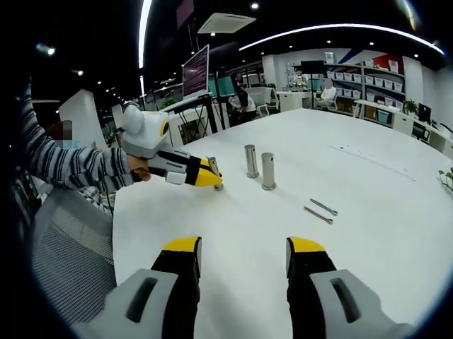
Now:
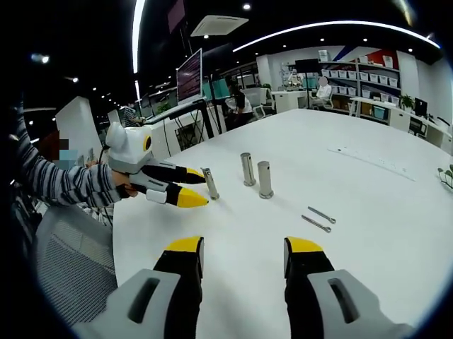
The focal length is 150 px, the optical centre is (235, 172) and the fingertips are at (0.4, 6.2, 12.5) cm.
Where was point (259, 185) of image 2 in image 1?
[262, 177]
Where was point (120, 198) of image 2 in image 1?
[132, 182]
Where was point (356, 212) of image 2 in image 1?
[357, 207]
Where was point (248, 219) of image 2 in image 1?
[251, 210]
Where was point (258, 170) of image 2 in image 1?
[262, 162]
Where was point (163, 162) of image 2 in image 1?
[178, 150]
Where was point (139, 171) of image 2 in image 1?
[154, 156]
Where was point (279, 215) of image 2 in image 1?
[281, 207]
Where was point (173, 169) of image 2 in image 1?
[187, 158]
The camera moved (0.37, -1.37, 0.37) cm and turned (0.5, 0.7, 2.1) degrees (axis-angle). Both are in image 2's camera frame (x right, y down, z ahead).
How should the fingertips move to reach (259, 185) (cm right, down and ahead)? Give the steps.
Same point in image 1: (262, 177)
Lens distortion: small
With the camera's turn undone = (262, 177) rotated by (-0.5, -0.7, -2.1) degrees = (260, 177)
Parallax in y = 177 − 185 = -8 px, too small to triangulate
Estimated depth ≈ 29.5 cm
Right of the camera = (x − centre x) × depth ÷ focal length = (259 − 235) × 29.5 ÷ 150 = 4.7 cm
Down from the camera = (y − centre y) × depth ÷ focal length = (185 − 172) × 29.5 ÷ 150 = 2.6 cm
Offset = (right, down, depth) − fingertips = (4.7, 2.6, 29.5) − (0.4, 6.2, 12.5) = (4.3, -3.6, 17.0) cm
Between the fingers? no
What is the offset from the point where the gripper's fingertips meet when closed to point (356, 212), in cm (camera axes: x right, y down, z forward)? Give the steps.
Same point in image 1: (357, 207)
Lens distortion: too large to triangulate
Estimated depth ≈ 17.7 cm
Right of the camera ≈ 19.4 cm
Down from the camera ≈ 6.5 cm
Offset = (right, down, depth) − fingertips = (19.4, 6.5, 17.7) − (0.4, 6.2, 12.5) = (19.0, 0.3, 5.2) cm
Between the fingers? no
